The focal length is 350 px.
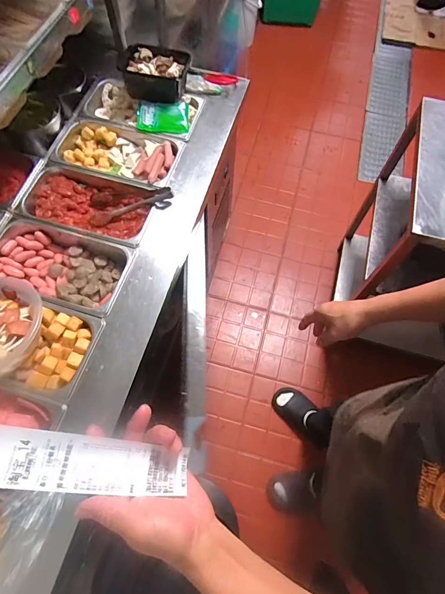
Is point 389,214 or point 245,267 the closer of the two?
point 389,214

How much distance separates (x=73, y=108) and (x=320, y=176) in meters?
1.384

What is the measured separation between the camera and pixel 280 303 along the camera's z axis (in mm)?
1659

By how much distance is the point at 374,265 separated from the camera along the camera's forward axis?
115.9 centimetres

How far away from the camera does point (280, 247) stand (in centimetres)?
178.4

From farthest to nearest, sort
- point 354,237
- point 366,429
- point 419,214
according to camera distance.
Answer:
1. point 354,237
2. point 419,214
3. point 366,429

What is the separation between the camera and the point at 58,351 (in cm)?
70.5

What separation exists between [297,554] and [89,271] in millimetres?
1133

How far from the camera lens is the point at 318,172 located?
200.4 centimetres

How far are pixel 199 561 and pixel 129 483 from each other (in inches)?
3.97

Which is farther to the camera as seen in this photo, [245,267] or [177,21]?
[245,267]

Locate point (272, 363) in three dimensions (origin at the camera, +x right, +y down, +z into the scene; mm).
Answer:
(213, 282, 1502)

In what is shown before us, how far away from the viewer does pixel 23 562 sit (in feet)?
1.665

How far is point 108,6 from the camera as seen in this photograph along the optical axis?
97.2 cm

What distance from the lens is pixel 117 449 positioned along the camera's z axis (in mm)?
384

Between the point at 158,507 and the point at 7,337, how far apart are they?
486mm

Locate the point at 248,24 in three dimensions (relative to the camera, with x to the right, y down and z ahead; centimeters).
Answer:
(16.3, -171.8, 222.6)

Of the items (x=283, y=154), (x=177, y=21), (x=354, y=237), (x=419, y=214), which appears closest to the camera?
(x=419, y=214)

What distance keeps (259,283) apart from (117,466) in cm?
137.9

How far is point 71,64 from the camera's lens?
996mm

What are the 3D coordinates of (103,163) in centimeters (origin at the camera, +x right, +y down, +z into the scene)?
(-32.1, -36.0, 95.4)

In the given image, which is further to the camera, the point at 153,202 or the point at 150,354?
the point at 150,354

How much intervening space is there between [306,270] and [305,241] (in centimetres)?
15.0
